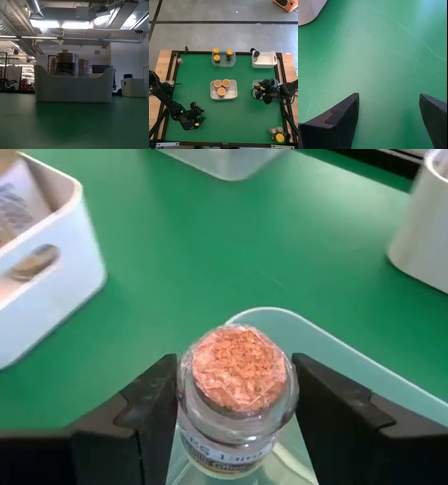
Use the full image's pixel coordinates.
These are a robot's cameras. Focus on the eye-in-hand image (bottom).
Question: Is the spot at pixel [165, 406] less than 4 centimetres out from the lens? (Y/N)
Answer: N

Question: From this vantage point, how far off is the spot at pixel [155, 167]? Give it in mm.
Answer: 374

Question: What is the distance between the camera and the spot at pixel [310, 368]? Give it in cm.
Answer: 9.2

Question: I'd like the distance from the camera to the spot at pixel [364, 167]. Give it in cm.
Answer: 34.2

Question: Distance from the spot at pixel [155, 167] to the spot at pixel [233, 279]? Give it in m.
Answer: 0.214

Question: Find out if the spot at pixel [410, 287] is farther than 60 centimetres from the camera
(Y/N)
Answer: N

